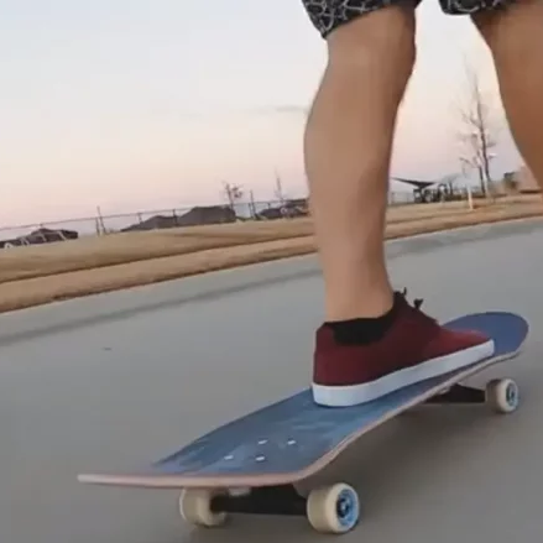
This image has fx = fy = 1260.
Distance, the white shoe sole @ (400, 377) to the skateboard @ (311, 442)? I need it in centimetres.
25.9
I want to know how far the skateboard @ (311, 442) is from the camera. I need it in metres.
1.556
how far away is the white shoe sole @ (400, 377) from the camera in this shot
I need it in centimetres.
177.8
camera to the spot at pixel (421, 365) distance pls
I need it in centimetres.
181.9
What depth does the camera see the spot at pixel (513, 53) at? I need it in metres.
1.900
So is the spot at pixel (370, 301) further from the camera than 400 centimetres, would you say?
no
